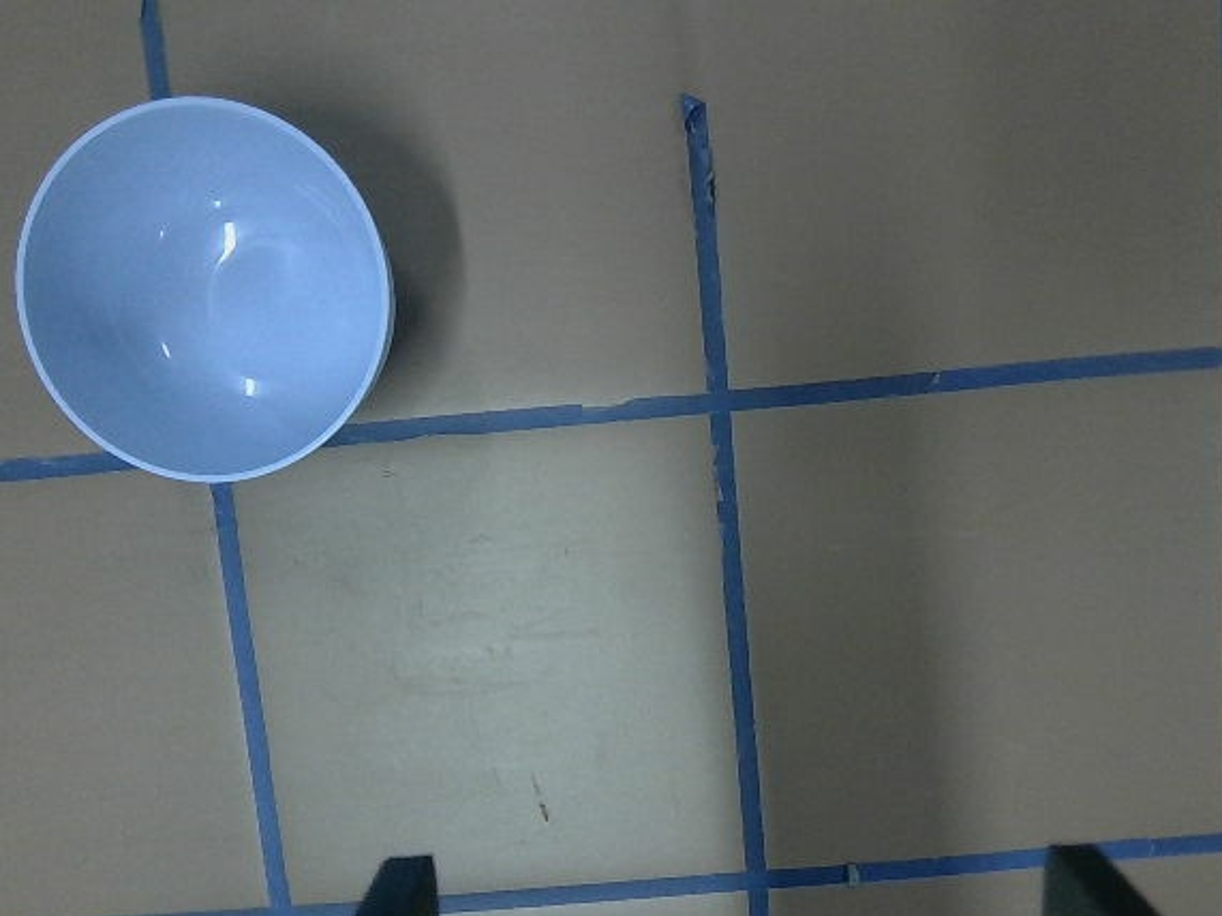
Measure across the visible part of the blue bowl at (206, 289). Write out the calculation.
Real size ~ 14.9 cm
Edges: (141, 105), (263, 470)
Size in pixels = sqrt((263 - 141)**2 + (470 - 105)**2) = 385 px
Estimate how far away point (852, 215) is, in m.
0.456
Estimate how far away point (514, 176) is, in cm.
45.5
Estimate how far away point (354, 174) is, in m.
0.456
